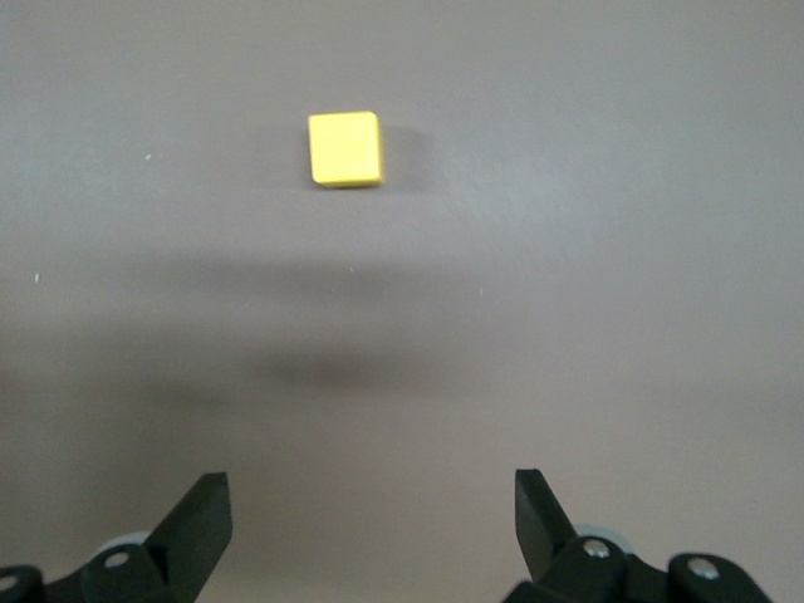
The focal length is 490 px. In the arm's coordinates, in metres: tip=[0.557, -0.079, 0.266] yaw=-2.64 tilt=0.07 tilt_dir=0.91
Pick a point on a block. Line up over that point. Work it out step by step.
Block: at (344, 138)
Spot straight below the gripper: (408, 328)
Offset right in the image ~ -0.043 m
Offset up in the image ~ 0.153 m
Image right, in the arm's axes = (cos(yaw), sin(yaw)) = (cos(-2.64), sin(-2.64)) = (-0.877, -0.481)
Image up, in the arm's axes = (-sin(yaw), cos(yaw)) = (0.481, -0.877)
Move = offset right * image right + offset up * image up = -0.043 * (-0.877, -0.481) + 0.153 * (0.481, -0.877) = (0.111, -0.113) m
Goal = tip + move = (0.557, -0.079) + (0.111, -0.113) = (0.668, -0.192) m
Distance to move = sqrt(0.111**2 + (-0.113)**2) = 0.158 m
Lined up already (within 0.02 m)? 0.158 >= 0.02, so no
